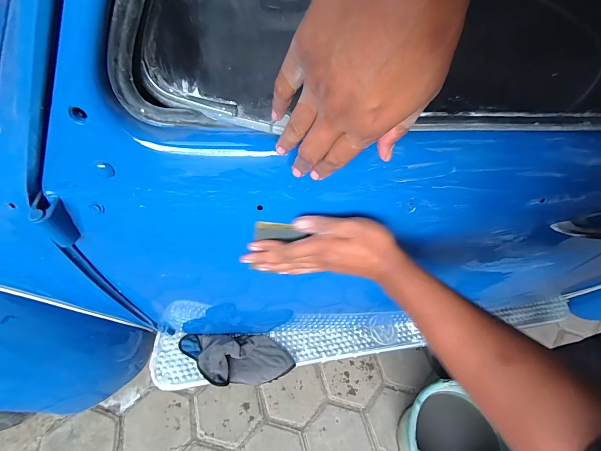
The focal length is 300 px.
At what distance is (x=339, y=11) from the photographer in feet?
0.611

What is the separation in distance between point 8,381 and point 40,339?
8.2 centimetres

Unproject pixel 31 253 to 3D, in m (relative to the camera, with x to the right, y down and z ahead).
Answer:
(-0.398, 0.041, 0.449)

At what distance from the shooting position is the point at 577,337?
120.5 cm

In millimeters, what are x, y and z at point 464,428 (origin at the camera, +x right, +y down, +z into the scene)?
(465, 574, 861)

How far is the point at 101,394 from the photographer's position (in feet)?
2.573

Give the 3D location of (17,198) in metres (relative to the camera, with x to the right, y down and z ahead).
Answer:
(-0.351, -0.034, 0.376)

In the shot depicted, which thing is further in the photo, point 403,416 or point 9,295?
point 403,416

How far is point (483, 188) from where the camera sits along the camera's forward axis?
0.431 meters

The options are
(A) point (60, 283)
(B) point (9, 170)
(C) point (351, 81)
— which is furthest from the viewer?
(A) point (60, 283)

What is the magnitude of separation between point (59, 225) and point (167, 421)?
77.4 cm

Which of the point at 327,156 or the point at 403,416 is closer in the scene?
the point at 327,156

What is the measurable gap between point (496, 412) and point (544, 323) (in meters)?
1.000

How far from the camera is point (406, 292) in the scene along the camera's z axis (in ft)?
1.264

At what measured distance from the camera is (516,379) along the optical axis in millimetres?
279

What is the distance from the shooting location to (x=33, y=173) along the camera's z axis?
0.346 meters

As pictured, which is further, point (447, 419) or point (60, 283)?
point (447, 419)

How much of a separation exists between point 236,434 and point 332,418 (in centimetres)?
29.9

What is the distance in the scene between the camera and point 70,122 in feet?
1.038

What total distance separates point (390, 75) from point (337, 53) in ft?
0.124

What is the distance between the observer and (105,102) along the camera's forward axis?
1.027 feet

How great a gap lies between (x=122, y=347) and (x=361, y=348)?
2.149 ft

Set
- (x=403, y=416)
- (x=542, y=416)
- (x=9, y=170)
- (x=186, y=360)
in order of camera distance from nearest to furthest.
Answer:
(x=542, y=416)
(x=9, y=170)
(x=186, y=360)
(x=403, y=416)
